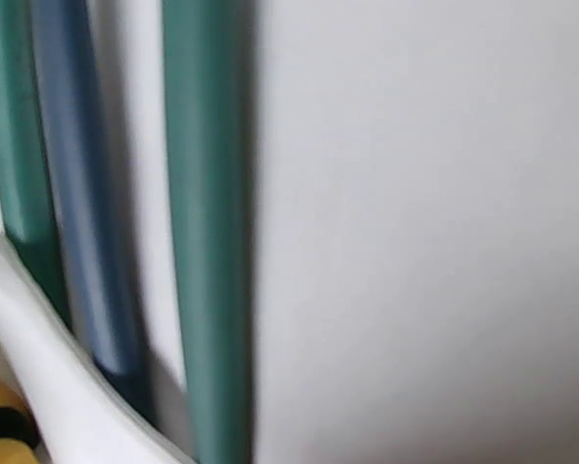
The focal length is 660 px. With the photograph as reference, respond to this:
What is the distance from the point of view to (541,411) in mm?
53

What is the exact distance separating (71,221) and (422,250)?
0.145ft

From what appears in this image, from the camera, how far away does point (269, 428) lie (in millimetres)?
76

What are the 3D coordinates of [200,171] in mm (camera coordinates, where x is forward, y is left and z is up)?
(63, 9, 6)

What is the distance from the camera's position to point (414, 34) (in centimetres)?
5.0

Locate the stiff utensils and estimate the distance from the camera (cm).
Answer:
(209, 177), 6.3 cm

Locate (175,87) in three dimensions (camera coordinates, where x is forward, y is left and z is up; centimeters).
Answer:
(6.0, 1.1, 1.4)

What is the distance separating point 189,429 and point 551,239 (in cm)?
5.6

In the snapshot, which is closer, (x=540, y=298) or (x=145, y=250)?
(x=540, y=298)

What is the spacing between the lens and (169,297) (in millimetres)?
79

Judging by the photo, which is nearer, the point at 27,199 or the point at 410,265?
the point at 410,265

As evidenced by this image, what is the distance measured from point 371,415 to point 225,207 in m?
0.026

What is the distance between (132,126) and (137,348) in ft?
0.098

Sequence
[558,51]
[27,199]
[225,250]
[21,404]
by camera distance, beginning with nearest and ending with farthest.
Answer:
[558,51] → [225,250] → [27,199] → [21,404]

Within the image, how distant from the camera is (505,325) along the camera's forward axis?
0.053 m

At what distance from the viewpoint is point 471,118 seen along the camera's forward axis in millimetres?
49

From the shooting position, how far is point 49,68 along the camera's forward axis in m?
0.071

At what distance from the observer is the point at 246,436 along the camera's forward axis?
0.257 ft
